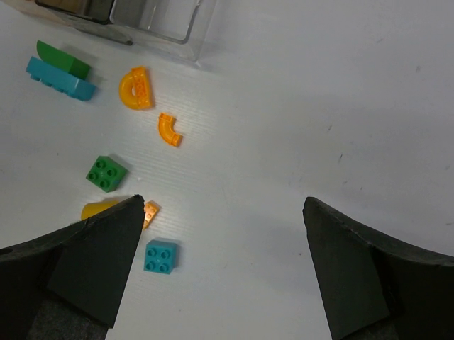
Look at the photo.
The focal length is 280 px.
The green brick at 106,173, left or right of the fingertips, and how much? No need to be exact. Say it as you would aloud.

Left: one hundred forty millimetres.

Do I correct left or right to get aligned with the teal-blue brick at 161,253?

Left.

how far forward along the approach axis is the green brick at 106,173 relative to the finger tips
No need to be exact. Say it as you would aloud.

One hundred seventeen millimetres.

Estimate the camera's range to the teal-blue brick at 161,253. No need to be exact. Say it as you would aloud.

Three hundred nineteen millimetres.

